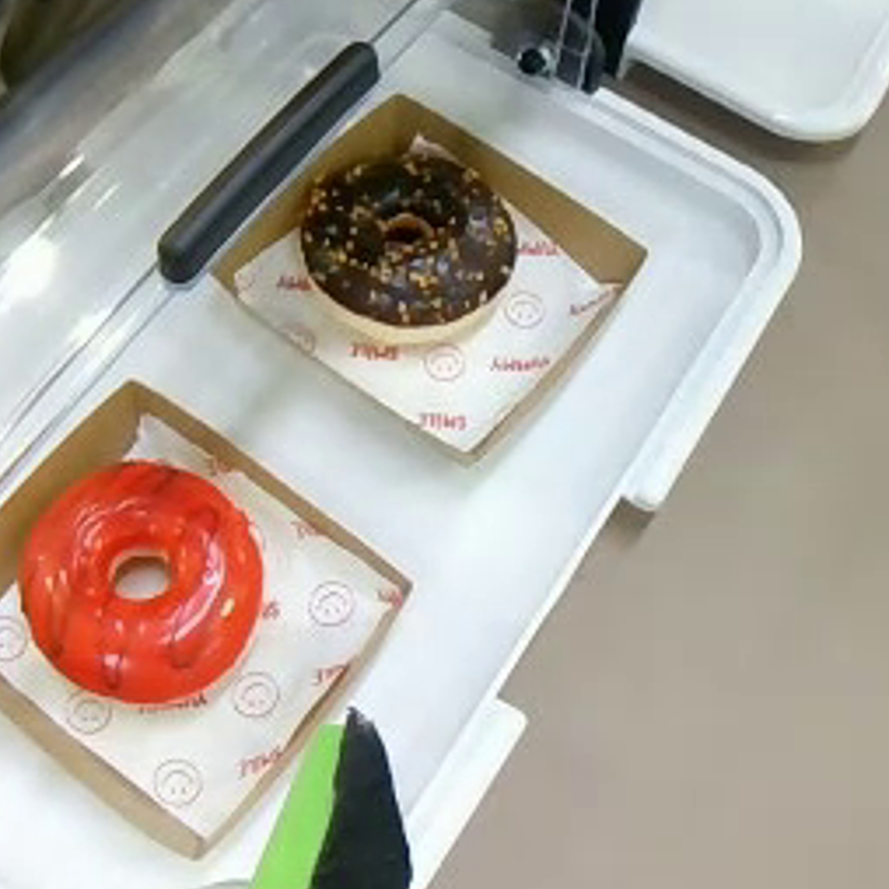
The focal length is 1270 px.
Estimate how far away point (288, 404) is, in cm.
51.0
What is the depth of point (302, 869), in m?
0.107
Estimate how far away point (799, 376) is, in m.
0.576
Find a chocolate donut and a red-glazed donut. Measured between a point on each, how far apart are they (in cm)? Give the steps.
Chocolate donut: at (404, 236), depth ≈ 52.8 cm
Red-glazed donut: at (131, 649), depth ≈ 41.8 cm
Gap in the image plane ≈ 17.4 cm
Depth gap = 52.8 - 41.8 = 11.0 cm
Straight-line distance = sqrt(gap in the image plane^2 + depth gap^2) = sqrt(17.4^2 + 11.0^2) = 20.6 cm
